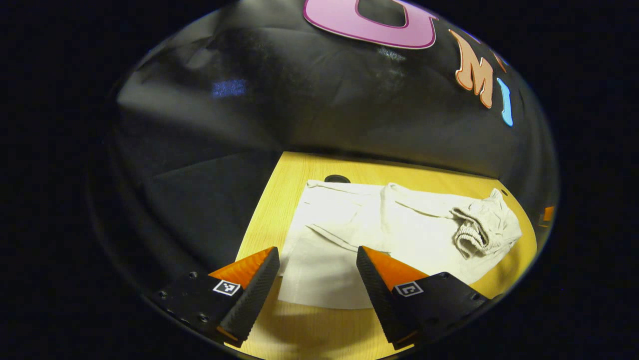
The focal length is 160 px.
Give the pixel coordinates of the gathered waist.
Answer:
(471, 235)

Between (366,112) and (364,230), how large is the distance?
263 millimetres

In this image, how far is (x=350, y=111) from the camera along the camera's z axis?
0.975 ft

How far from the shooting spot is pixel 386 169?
0.386m

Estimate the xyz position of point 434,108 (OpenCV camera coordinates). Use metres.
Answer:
(0.276, -0.204, 0.271)

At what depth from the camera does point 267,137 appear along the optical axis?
335mm

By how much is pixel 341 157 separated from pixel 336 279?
0.323 metres

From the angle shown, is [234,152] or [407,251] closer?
[407,251]

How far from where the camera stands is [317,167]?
0.358 metres

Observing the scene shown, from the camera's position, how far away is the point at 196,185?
0.915 feet

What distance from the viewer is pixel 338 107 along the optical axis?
290mm

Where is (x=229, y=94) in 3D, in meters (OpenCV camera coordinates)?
(-0.185, -0.206, 0.240)

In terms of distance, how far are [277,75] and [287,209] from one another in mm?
280

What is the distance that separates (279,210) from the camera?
0.802 feet

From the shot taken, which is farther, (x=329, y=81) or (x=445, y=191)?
(x=445, y=191)

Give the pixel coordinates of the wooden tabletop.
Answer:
(320, 330)

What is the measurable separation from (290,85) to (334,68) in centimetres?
9.3

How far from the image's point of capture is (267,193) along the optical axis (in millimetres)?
275

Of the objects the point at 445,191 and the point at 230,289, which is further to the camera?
the point at 445,191
